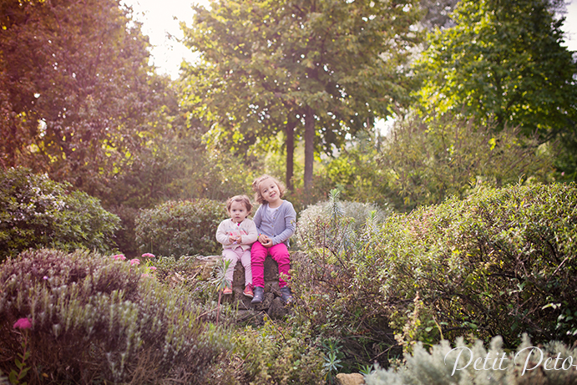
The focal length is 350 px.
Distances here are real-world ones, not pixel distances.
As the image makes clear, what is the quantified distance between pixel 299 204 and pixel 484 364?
8551 mm

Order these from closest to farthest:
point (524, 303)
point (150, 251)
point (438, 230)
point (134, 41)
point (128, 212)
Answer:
point (524, 303)
point (438, 230)
point (150, 251)
point (128, 212)
point (134, 41)

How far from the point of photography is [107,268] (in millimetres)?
2635

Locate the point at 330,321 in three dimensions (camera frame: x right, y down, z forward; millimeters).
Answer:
(384, 1188, 3257)

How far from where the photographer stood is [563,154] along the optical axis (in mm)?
14748

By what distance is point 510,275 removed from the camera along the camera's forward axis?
2.59 metres

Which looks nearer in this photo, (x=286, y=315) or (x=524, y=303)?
(x=524, y=303)

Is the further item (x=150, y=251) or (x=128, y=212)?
(x=128, y=212)

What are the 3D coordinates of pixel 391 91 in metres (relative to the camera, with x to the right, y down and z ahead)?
(3.12, -3.08, 10.73)

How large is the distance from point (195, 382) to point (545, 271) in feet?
7.95

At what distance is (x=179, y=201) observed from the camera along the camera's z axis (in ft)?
23.5

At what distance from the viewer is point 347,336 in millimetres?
3205

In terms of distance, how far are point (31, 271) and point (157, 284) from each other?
3.08 feet

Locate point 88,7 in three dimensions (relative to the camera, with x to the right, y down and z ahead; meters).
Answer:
(-5.00, -4.64, 8.57)

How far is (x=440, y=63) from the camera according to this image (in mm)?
14045

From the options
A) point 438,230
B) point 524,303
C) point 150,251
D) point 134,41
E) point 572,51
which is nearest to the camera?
point 524,303

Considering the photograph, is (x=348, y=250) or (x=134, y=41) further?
(x=134, y=41)

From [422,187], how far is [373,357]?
4.69 meters

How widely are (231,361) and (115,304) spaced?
103 centimetres

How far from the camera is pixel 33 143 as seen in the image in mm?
8365

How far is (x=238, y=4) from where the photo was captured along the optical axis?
34.3ft

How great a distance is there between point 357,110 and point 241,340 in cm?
911

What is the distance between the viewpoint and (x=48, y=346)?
210 centimetres
